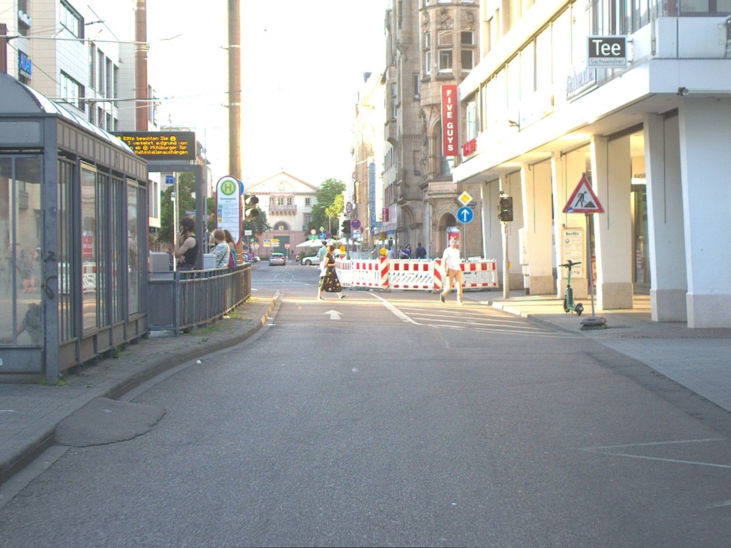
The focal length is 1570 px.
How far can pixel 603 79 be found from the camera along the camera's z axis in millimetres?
33331

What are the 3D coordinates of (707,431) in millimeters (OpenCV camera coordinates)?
(2973, 1360, 13626)

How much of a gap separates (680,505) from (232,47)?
126 feet

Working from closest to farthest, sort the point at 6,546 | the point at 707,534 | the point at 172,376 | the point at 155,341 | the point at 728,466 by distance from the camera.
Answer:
the point at 6,546, the point at 707,534, the point at 728,466, the point at 172,376, the point at 155,341

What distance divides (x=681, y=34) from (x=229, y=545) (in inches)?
848

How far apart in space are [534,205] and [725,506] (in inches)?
1820

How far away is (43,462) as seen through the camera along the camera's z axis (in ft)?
35.1

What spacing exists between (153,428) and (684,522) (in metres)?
5.18

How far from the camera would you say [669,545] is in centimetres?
833

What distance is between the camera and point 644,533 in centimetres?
855

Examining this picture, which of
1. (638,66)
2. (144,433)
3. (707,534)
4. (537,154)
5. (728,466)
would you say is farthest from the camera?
(537,154)

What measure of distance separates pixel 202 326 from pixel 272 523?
1598 cm

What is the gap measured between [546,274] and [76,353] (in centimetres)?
3538

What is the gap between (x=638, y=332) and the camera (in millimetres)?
28216

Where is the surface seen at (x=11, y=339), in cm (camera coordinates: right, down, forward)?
(-340, 63, 1499)

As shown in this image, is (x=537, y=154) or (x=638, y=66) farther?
(x=537, y=154)

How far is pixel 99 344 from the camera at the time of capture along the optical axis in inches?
666

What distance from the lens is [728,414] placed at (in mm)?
15071

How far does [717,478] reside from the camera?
10770 millimetres

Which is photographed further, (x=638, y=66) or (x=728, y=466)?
(x=638, y=66)

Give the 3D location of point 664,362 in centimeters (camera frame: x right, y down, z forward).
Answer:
(398, 118, 2090)

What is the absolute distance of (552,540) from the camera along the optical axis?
831 cm

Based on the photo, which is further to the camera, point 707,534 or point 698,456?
point 698,456
